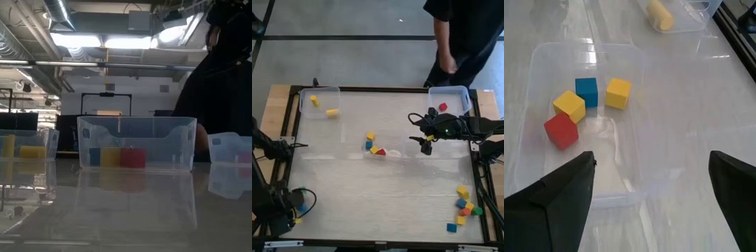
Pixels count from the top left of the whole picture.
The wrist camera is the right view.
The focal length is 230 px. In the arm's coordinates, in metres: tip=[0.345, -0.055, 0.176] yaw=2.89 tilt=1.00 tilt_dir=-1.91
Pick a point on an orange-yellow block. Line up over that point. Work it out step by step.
Orange-yellow block: at (617, 92)
Spot straight below the gripper: (618, 237)
Error right in the picture: about -0.011 m
Error up in the picture: about 0.176 m
Picture right, in the arm's axes = (cos(yaw), sin(yaw)) = (cos(2.89), sin(2.89)) = (-0.969, 0.249)
Picture up, in the arm's axes = (-sin(yaw), cos(yaw)) = (-0.249, -0.969)
Move = error right * picture right + error up * picture up = -0.011 * (-0.969, 0.249) + 0.176 * (-0.249, -0.969) = (-0.033, -0.173) m
New position = tip + move = (0.345, -0.055) + (-0.033, -0.173) = (0.312, -0.228) m
Length of the move = sqrt((-0.033)^2 + (-0.173)^2) = 0.176 m
Lined up to begin with (within 0.02 m)? 0.176 >= 0.02, so no
